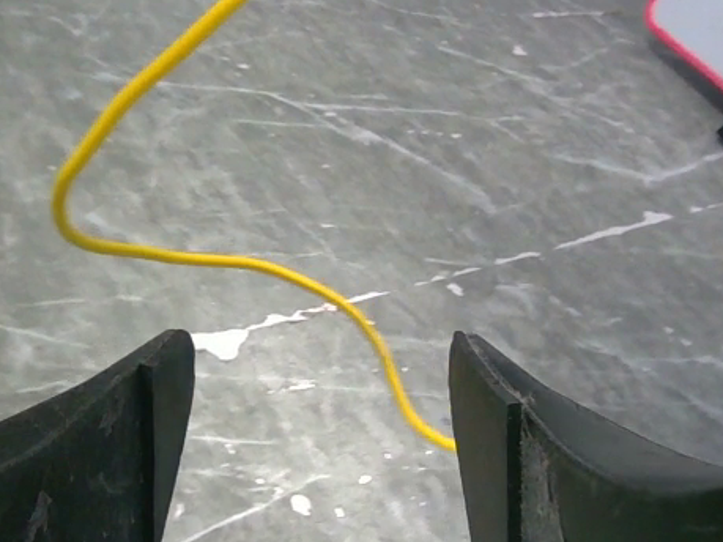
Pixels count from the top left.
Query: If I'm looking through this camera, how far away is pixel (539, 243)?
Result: 15.6 inches.
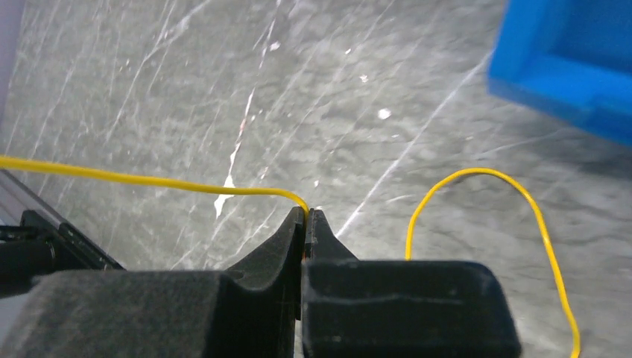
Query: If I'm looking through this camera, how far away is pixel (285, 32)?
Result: 10.2 inches.
